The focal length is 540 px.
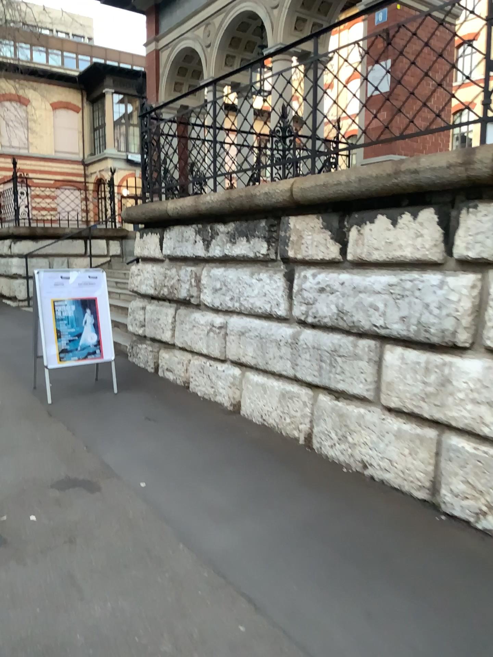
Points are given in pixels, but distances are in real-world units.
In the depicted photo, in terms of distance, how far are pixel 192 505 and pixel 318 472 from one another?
90 centimetres

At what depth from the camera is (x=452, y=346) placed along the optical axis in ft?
9.66

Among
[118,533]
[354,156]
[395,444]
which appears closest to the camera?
[118,533]

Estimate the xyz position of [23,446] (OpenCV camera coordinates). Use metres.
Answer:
(-1.56, 0.88, 3.81)

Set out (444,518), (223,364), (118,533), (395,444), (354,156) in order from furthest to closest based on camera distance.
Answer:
1. (223,364)
2. (354,156)
3. (395,444)
4. (444,518)
5. (118,533)

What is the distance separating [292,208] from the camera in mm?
4039

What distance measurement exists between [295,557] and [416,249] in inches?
70.3

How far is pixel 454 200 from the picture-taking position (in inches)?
117

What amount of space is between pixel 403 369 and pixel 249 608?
1613mm

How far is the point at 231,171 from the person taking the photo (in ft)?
15.4

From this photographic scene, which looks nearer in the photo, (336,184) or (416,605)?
(416,605)

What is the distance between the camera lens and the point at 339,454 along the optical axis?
144 inches

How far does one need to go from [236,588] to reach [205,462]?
130 cm

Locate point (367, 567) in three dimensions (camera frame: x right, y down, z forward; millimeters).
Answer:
(551, 1114, 2467)

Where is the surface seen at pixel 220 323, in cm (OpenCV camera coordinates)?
(-22, 2, 482)

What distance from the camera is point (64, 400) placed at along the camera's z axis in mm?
4977

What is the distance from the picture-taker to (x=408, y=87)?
3.22 meters

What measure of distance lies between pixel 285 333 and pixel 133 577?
2152 mm

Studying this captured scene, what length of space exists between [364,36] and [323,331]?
1.94 metres

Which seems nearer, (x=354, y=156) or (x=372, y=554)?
(x=372, y=554)

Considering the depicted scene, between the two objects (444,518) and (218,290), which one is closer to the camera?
(444,518)

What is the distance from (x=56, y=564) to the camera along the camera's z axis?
2.46 meters

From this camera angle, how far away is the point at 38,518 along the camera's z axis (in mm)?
2855
